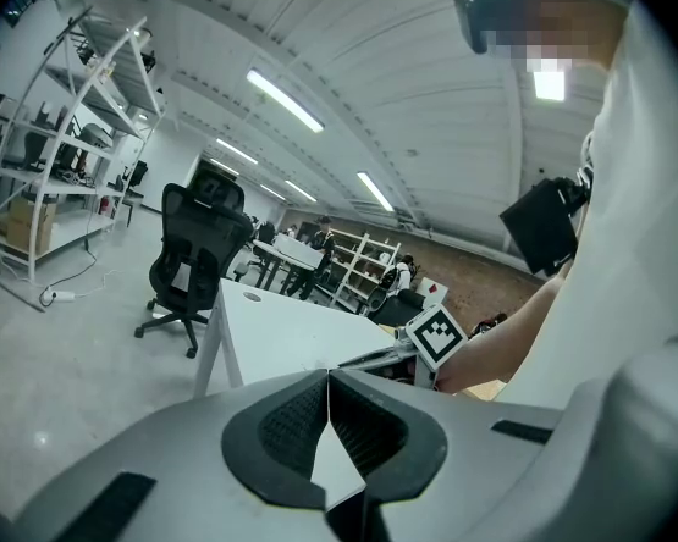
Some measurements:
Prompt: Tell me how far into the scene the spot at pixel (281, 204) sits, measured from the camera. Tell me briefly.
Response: Around 5.7 m.

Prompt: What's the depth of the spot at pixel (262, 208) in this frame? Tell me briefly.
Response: I'd estimate 5.5 m.

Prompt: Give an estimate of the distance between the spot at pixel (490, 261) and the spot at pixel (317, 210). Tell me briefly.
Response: roughly 4.7 m

